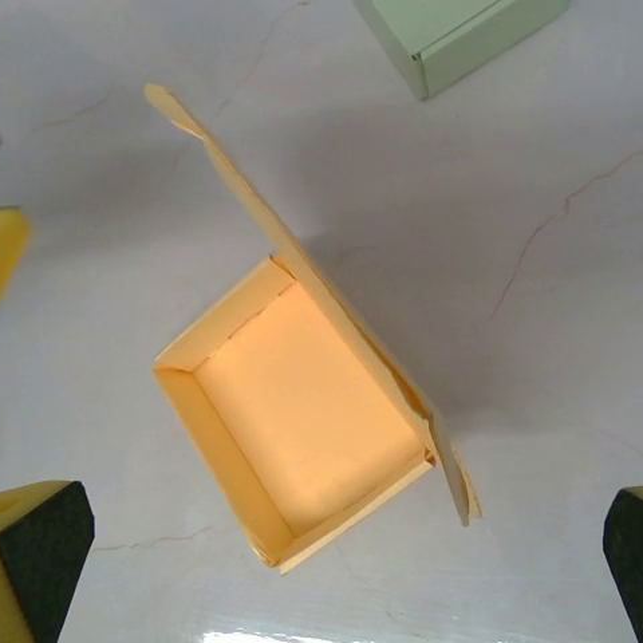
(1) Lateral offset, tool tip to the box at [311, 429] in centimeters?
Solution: left 2.2 cm
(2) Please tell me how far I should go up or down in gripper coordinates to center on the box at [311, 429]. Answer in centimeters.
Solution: down 13.7 cm
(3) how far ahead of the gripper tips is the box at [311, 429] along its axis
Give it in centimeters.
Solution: roughly 19.6 cm
